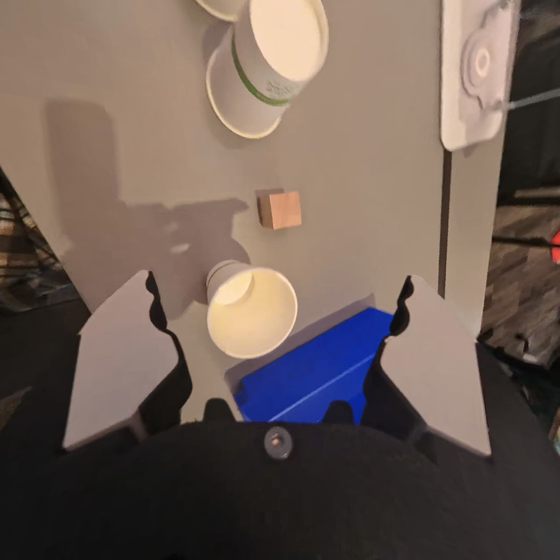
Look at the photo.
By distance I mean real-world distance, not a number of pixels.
how far apart the point at (125, 157) and the point at (83, 314)
Roughly is fine. Tell me briefly. approx 0.20 m
If you measured from the camera, would the point at (318, 5) or the point at (117, 90) be closer? Tell me briefly. The point at (318, 5), it seems.
If I drew a straight line from the point at (171, 166) to the point at (437, 148), how long would it be? Roughly is fine. Tell me briefly. It's about 0.43 m.
Depth difference? the point at (83, 314) vs. the point at (125, 157). Roughly is fine. Tell me briefly. The point at (83, 314) sits 0.06 m further back.
Please give distance of the point at (347, 189) from the point at (117, 90). Roughly is fine. Tell me briefly. 0.29 m
What distance is the point at (347, 189) from the camera at? Roughly is fine. Tell me briefly. Around 0.35 m.
So how far away from us is the point at (171, 166) in this picture? Roughly is fine. Tell me briefly. I'd estimate 0.25 m.
Estimate depth: the point at (437, 148). Roughly is fine. Tell me briefly. I'd estimate 0.40 m.
